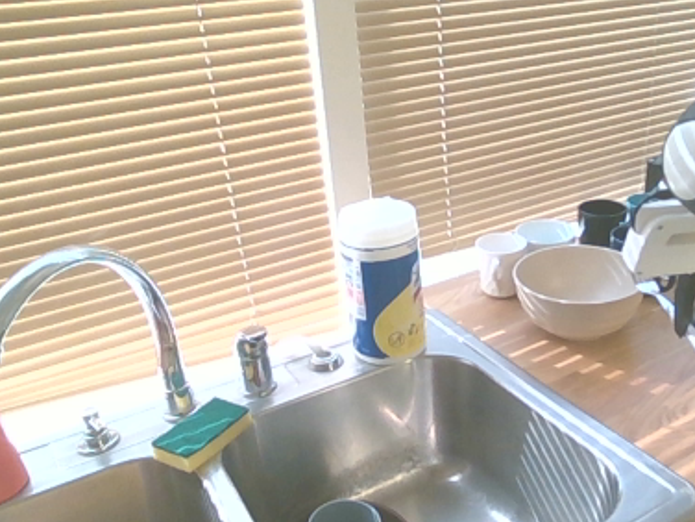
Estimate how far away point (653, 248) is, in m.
0.741
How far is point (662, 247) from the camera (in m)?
0.742
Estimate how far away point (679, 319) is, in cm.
83.3
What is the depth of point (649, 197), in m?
0.723
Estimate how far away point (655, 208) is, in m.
0.731
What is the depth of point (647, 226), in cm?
72.6
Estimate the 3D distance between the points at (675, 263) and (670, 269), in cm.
0.8
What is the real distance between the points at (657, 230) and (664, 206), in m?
0.026
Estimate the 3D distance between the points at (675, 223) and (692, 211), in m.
0.127
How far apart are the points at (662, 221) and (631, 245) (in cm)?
4.1
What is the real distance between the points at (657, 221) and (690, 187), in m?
0.140
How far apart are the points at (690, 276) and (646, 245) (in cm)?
8.2
